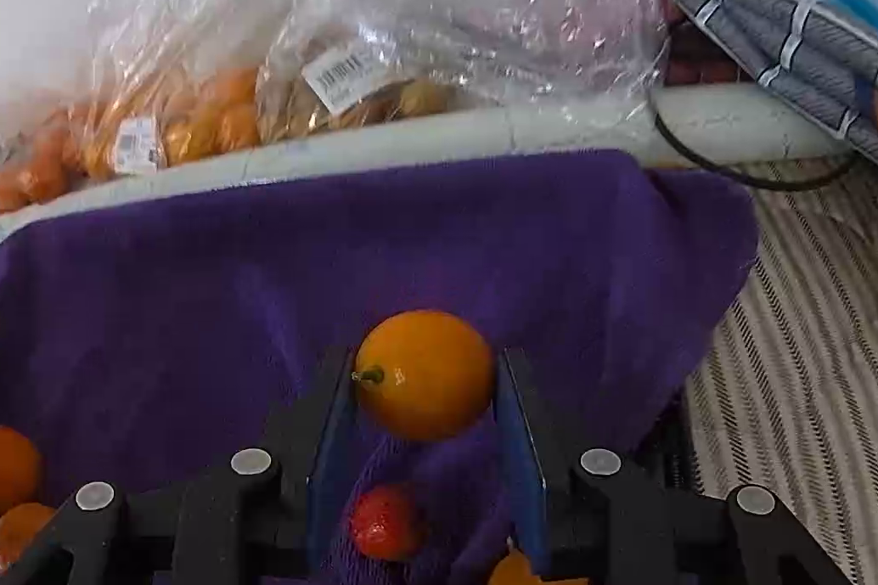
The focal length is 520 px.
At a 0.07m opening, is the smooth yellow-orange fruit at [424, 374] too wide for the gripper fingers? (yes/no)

no

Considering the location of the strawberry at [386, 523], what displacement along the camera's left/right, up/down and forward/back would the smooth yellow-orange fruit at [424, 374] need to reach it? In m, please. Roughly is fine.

left 0.01m, down 0.05m and forward 0.01m

